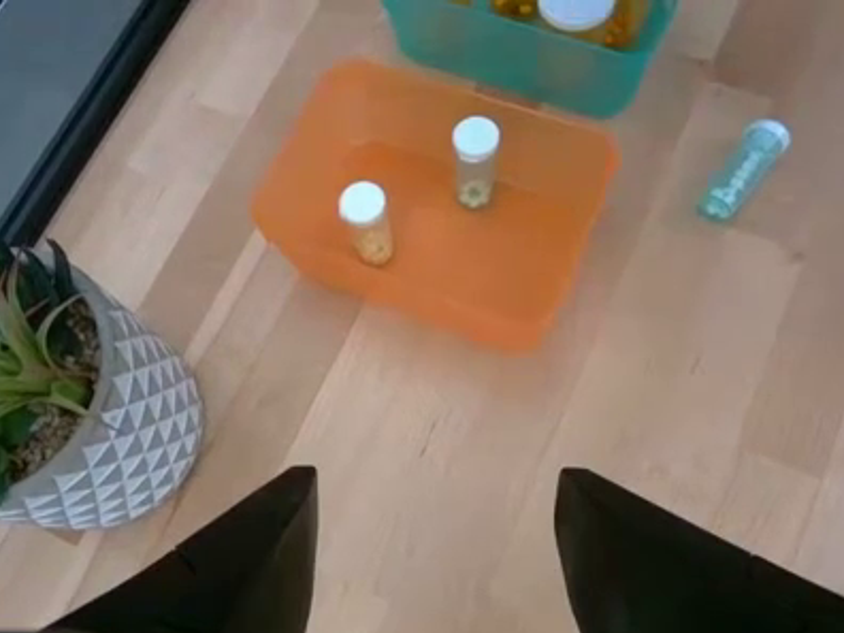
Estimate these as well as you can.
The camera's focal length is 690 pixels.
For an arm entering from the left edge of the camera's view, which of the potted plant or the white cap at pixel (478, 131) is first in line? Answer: the potted plant
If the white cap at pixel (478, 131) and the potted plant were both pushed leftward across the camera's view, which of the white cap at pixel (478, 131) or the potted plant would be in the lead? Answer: the potted plant
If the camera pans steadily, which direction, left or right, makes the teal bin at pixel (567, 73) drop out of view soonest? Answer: left
